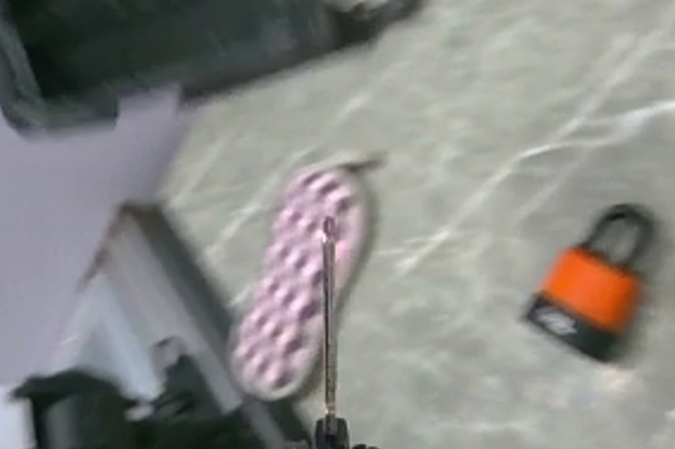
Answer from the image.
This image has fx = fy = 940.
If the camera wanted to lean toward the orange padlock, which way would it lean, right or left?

Right.

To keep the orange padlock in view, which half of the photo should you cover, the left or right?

Left.

